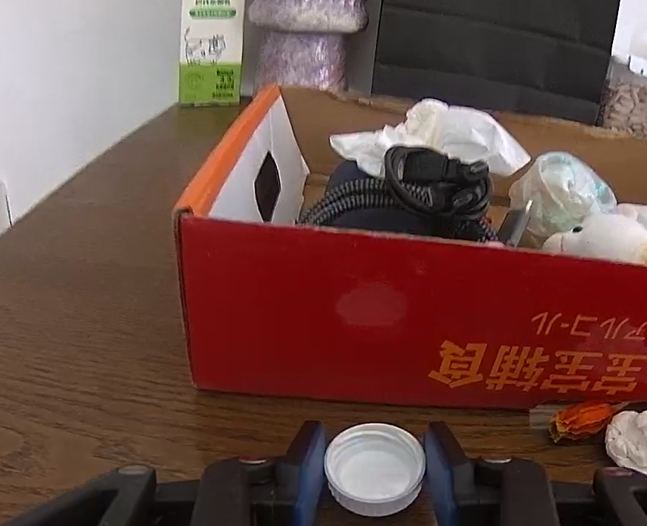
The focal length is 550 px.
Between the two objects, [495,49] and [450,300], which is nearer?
[450,300]

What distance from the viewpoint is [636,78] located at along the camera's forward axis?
1.735 ft

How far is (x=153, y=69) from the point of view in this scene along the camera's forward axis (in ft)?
2.288

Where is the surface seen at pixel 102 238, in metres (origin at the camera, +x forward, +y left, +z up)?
(0.310, 0.132, 0.016)

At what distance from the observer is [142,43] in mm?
681

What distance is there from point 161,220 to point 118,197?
5.5cm

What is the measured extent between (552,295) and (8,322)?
0.235 meters

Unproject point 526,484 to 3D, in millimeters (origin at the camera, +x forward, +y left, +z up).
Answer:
(85, -34, -38)

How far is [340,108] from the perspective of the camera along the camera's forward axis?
0.369 metres

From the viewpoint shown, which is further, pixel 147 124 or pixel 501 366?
pixel 147 124

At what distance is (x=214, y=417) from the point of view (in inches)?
7.59

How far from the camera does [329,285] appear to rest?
6.78 inches

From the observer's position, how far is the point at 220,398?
201mm

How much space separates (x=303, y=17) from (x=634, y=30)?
0.434 metres

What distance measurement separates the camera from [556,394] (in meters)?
0.192

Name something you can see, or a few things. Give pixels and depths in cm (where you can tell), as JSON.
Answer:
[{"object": "milk carton", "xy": [210, 12], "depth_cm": 56.6}, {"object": "orange wrapper", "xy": [580, 419], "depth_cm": 18.2}, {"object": "white bottle cap", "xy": [373, 470]}, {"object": "red cardboard box", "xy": [455, 322], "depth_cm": 17.7}]

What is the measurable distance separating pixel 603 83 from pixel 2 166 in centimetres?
86.7

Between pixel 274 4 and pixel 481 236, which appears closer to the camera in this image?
pixel 481 236
